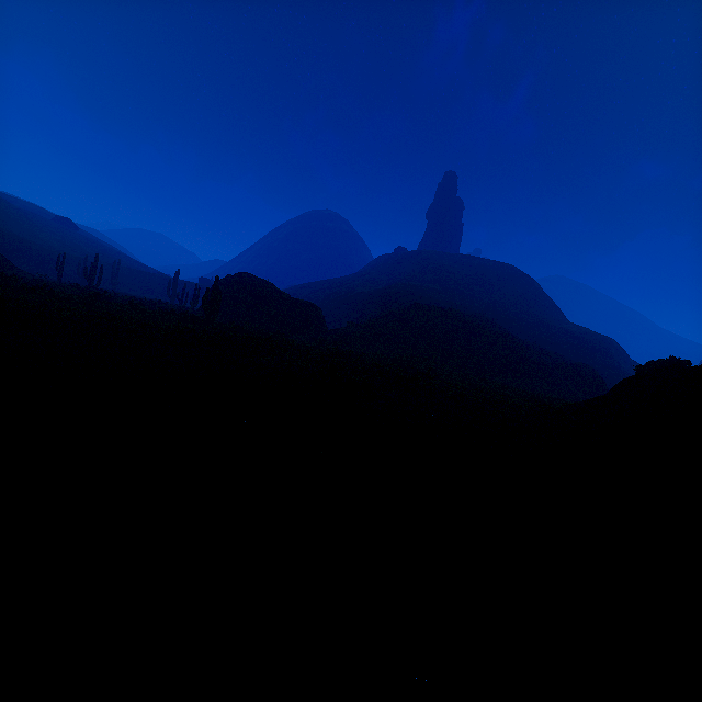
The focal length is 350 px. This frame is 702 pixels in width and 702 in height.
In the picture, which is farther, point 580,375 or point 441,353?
point 580,375

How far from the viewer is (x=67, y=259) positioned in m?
55.0

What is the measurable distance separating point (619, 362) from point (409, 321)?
3985 cm

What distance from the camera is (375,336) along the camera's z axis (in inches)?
1228

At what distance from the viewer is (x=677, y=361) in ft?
30.7

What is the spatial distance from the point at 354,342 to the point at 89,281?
93.6ft

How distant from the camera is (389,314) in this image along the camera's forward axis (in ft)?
125

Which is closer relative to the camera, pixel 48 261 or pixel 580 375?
pixel 580 375

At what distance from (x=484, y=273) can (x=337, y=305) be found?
33.8 meters

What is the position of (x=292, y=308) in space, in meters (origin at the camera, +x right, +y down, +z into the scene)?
(-5.22, -3.76, 31.25)

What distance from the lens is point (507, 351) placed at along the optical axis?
1358 inches

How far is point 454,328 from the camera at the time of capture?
118 ft

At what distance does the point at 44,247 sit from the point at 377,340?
189 feet

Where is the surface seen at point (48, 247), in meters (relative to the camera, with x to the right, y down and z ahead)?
(-48.19, -16.53, 55.97)

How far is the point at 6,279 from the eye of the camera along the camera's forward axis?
61.3 ft

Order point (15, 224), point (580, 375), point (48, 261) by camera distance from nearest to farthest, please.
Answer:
1. point (580, 375)
2. point (48, 261)
3. point (15, 224)

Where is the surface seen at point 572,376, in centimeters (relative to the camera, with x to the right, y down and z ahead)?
(2271, 265, 3606)

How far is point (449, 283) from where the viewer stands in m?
62.5

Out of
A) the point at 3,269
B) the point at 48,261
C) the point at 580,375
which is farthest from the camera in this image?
the point at 48,261

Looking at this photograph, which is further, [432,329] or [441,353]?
[432,329]

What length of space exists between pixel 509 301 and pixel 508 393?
157ft

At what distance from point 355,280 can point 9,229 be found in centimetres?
5714

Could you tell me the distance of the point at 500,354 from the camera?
110 feet
